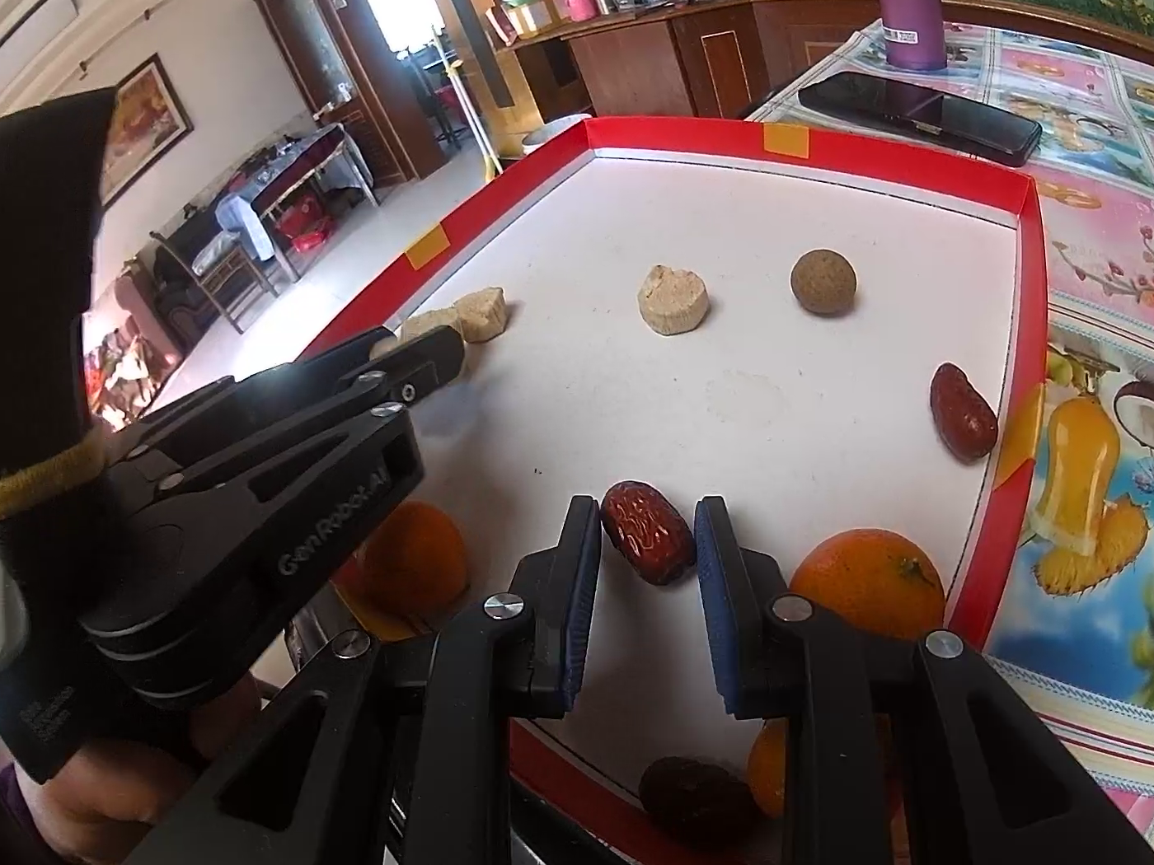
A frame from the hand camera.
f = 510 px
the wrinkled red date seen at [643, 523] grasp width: 1.7 cm
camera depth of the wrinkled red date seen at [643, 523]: 11.8 cm
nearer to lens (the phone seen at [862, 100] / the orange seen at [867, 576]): the orange
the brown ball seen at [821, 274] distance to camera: 15.8 cm
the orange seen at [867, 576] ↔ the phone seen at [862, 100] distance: 32.6 cm
